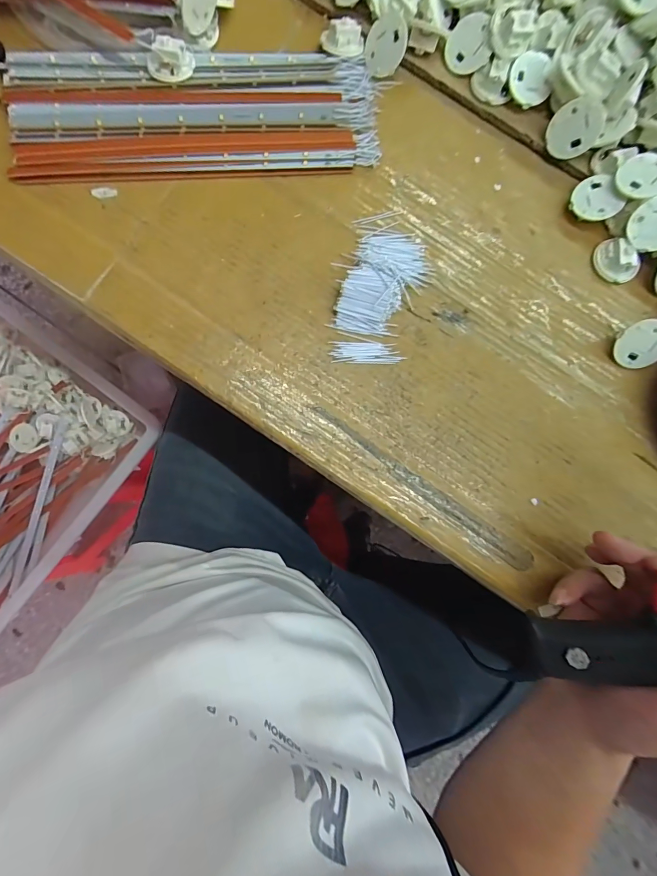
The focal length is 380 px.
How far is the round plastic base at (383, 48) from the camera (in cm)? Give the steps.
Opposite edges: (394, 10), (378, 79)
True span ≈ 6.0 cm
Span in pixels = √((394 - 378)² + (79 - 10)²) = 71 px
Depth = focal length · true span / span in pixels = 380 · 6.0 / 71 = 32.1 cm
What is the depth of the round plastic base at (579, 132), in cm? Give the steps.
Opposite edges: (575, 98), (575, 158)
True span ≈ 4.9 cm
Span in pixels = 158 - 98 = 60 px
Depth = focal length · true span / span in pixels = 380 · 4.9 / 60 = 31.0 cm
